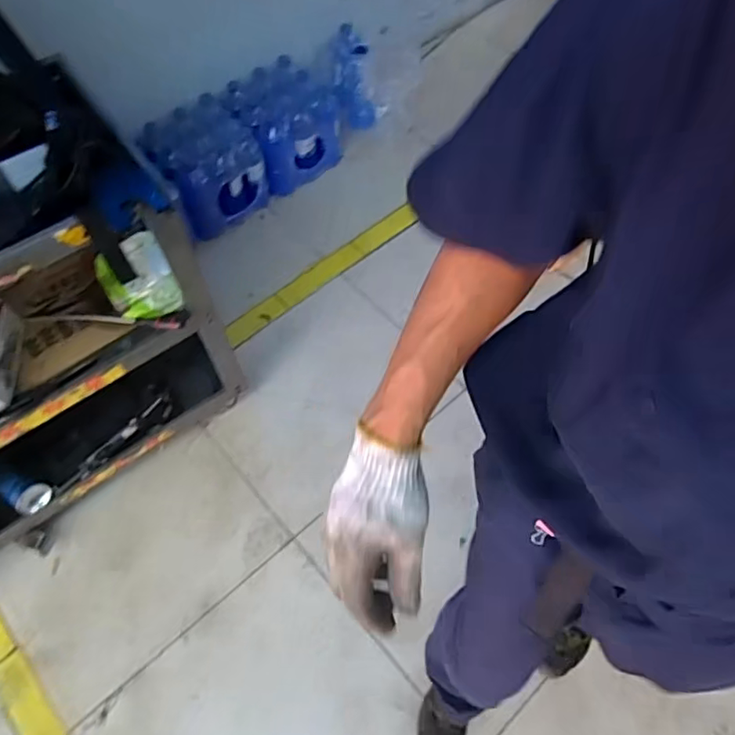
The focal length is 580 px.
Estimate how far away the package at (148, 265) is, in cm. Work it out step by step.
Endpoints: (125, 238), (164, 316)
True size ≈ 17.2 cm
Apparent size = √((164 - 125)² + (316 - 238)²) = 87 px
Depth = focal length × true size / apparent size = 580 × 17.2 / 87 = 114.7 cm
